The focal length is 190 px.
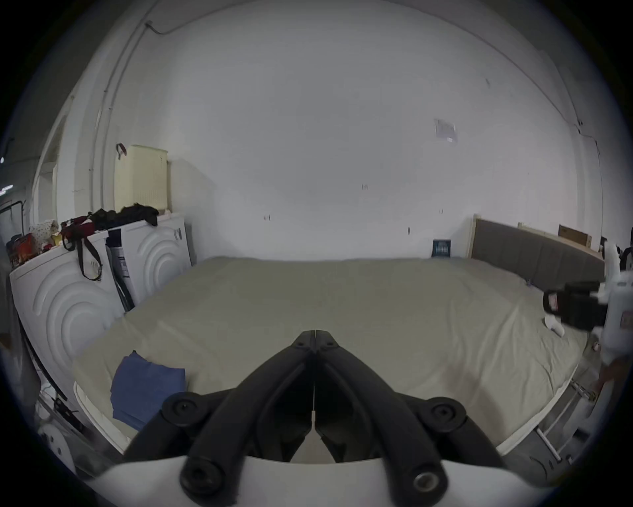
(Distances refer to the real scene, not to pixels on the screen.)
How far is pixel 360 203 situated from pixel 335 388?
1209 millimetres

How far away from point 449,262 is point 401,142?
875 millimetres

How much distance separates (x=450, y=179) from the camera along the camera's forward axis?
1103 mm

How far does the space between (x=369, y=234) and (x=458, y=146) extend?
1045 millimetres

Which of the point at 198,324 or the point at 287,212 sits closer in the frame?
the point at 198,324

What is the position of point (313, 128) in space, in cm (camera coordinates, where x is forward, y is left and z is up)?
(104.2, 2.3, 80.7)

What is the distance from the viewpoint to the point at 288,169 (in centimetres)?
112.0

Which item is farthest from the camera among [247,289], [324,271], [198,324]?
[324,271]

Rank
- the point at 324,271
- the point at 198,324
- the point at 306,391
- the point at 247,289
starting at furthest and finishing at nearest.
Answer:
the point at 324,271 → the point at 247,289 → the point at 198,324 → the point at 306,391

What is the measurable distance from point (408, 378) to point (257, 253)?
1.158 meters

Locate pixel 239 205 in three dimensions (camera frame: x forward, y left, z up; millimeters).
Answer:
(1184, 526, 328)

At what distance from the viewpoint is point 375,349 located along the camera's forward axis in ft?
1.445

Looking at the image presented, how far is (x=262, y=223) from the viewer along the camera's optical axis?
1.216m

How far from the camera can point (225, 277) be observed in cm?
87.9

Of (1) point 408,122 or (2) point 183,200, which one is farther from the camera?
(2) point 183,200

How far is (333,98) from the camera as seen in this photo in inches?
38.32

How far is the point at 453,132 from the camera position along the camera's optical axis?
99.3cm

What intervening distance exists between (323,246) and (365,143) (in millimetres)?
741

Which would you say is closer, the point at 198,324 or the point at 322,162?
the point at 198,324

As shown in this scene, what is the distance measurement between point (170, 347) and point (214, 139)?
1.302 metres

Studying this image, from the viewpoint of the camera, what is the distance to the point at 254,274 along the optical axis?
0.931 meters

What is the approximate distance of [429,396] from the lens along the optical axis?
27.3cm

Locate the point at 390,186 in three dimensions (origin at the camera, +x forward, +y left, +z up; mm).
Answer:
(1139, -489, 447)
